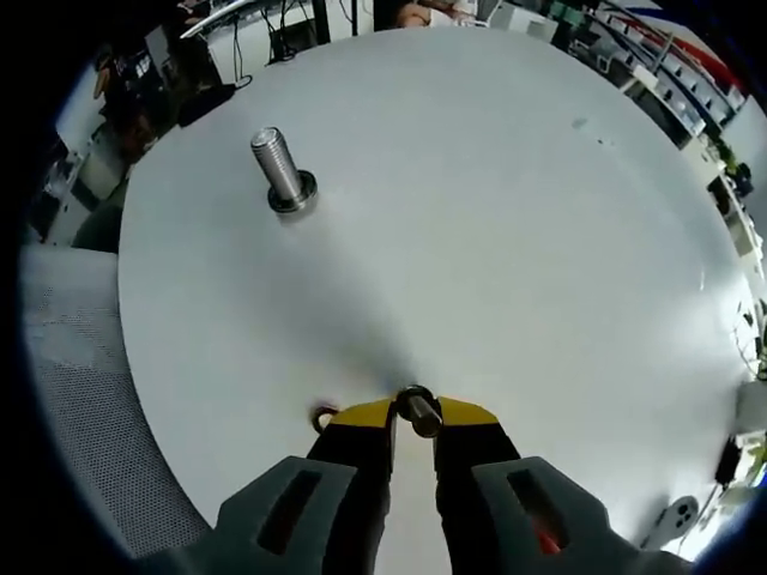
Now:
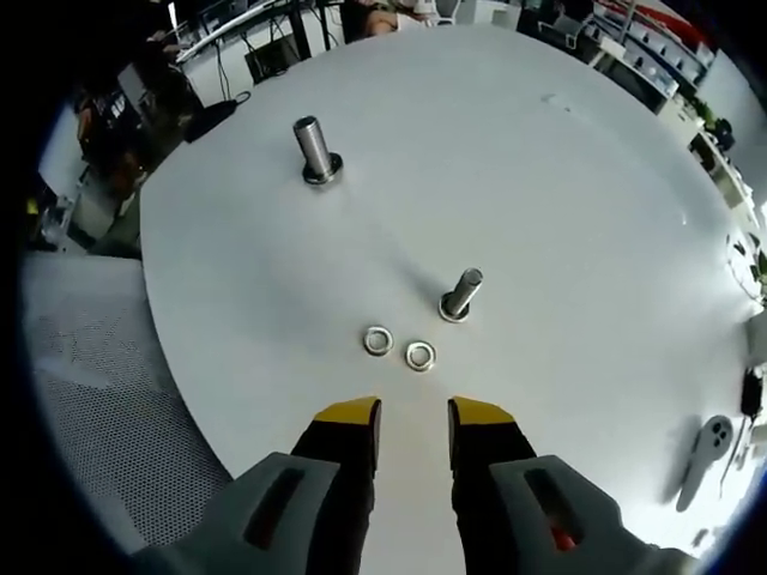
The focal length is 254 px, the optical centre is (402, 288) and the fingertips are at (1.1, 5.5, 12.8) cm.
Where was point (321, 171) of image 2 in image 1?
[290, 197]
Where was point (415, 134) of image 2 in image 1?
[418, 152]
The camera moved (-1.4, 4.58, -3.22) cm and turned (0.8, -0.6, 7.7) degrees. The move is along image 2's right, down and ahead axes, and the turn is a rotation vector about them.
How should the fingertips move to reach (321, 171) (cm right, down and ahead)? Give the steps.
Same point in image 1: (290, 197)
Lens distortion: too large to triangulate
Depth by eye ≈ 17.4 cm
Right of the camera ≈ -6.3 cm
Down from the camera ≈ -9.0 cm
From the fingertips = (right, down, depth) − fingertips = (-6.3, -9.0, 17.4) − (1.1, 5.5, 12.8) = (-7.4, -14.5, 4.6) cm
Between the fingers? no
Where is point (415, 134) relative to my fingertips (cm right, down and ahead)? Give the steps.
Same point in image 1: (418, 152)
Lens distortion: too large to triangulate
Depth by eye ≈ 21.3 cm
Right of the camera ≈ 1.2 cm
Down from the camera ≈ -14.9 cm
From the fingertips = (right, down, depth) − fingertips = (1.2, -14.9, 21.3) − (1.1, 5.5, 12.8) = (0.1, -20.4, 8.5) cm
Between the fingers? no
